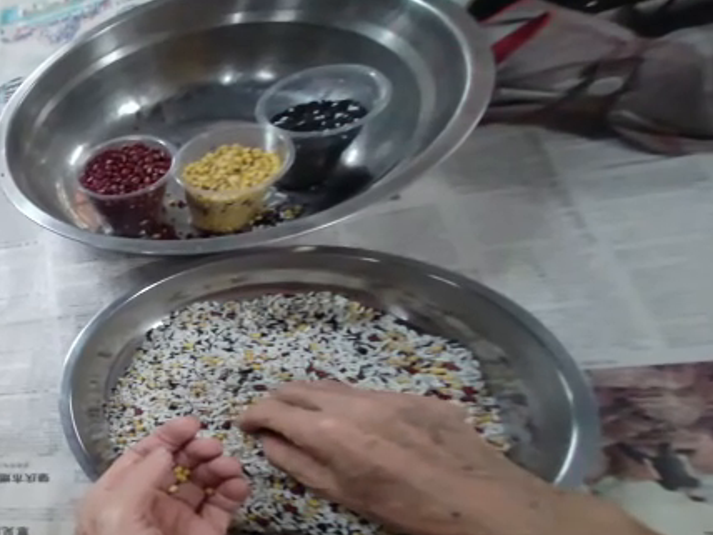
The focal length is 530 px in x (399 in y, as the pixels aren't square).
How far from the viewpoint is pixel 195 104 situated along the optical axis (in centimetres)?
49.4

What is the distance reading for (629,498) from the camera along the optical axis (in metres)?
0.40

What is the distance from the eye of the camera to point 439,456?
0.30 m

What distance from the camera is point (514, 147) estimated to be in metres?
0.51

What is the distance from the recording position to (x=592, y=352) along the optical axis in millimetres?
441
